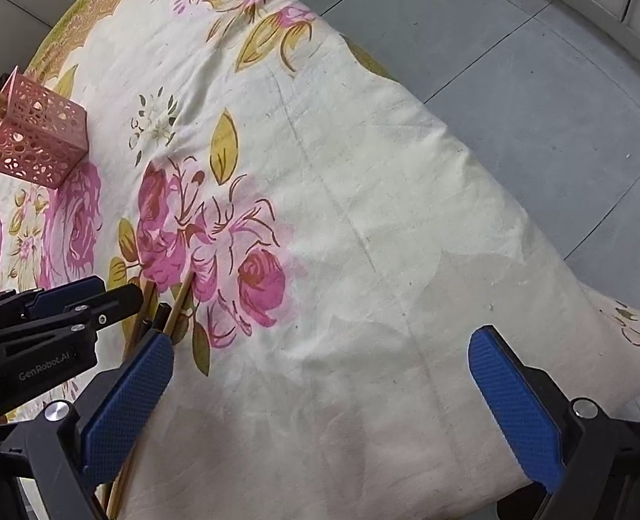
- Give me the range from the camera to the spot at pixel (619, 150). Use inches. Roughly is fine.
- Its depth is about 15 in.
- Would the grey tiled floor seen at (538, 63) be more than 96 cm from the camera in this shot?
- no
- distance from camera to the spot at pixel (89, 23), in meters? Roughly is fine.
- Roughly 0.37 m.
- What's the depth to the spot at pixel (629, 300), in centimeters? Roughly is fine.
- Roughly 36 cm.
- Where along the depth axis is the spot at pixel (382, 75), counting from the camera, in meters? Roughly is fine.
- I'd estimate 0.18 m.
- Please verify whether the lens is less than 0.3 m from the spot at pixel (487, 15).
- no
